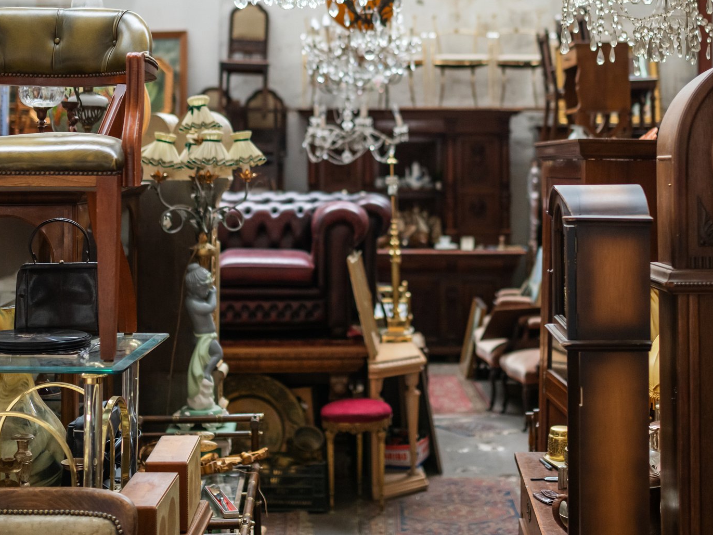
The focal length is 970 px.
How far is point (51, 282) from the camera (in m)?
2.484
